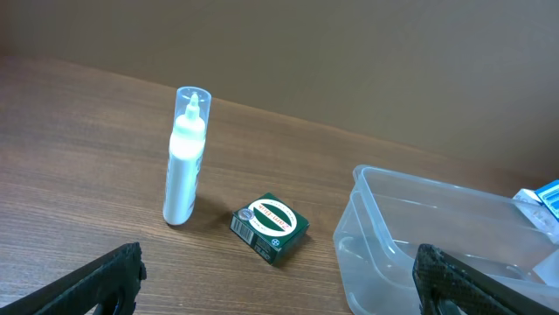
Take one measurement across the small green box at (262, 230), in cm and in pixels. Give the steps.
True size ≈ 6.3 cm
Endpoints: (249, 246), (286, 204)
Size in the image = √((286 - 249)² + (246 - 204)²) = 56 px
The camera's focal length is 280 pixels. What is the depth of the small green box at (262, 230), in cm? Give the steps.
Distance from the camera = focal length · true size / size in the image = 280 · 6.3 / 56 = 31.5 cm
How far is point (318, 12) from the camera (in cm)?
51.2
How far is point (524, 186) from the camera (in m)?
0.66
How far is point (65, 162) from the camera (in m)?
0.33
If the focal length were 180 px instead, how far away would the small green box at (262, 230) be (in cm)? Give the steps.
Distance from the camera = focal length · true size / size in the image = 180 · 6.3 / 56 = 20.2 cm
